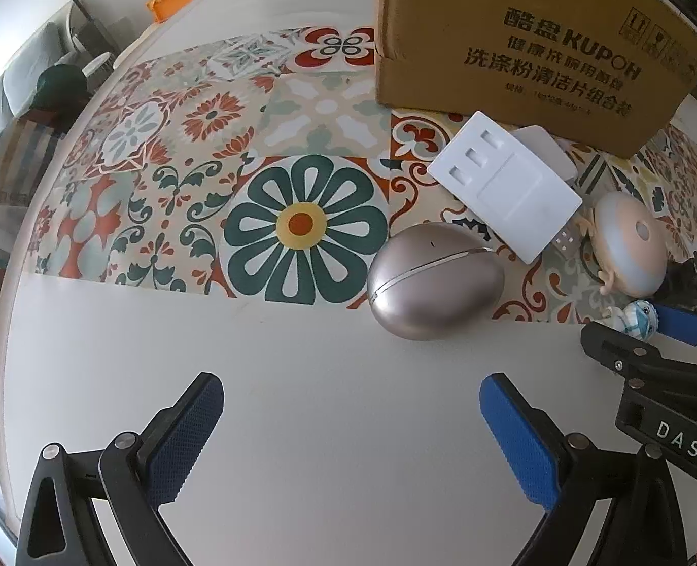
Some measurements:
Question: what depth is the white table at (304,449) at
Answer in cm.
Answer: around 13 cm

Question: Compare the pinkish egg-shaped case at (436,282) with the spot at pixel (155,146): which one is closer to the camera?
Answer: the pinkish egg-shaped case at (436,282)

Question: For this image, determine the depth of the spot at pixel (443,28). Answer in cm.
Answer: around 12 cm

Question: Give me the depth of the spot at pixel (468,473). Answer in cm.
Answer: around 12 cm

